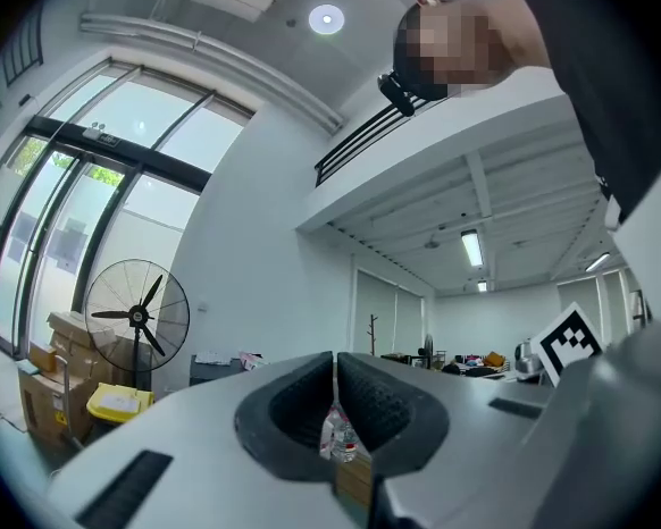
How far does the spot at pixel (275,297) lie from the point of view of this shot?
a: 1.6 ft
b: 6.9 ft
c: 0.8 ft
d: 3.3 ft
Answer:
b
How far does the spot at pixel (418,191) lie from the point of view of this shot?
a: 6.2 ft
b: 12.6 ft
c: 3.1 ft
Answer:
a
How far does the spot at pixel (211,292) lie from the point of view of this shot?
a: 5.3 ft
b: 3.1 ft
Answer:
a
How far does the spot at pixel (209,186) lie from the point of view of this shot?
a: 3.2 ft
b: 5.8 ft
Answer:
b
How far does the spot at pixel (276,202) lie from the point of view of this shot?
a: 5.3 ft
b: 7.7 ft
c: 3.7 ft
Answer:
b
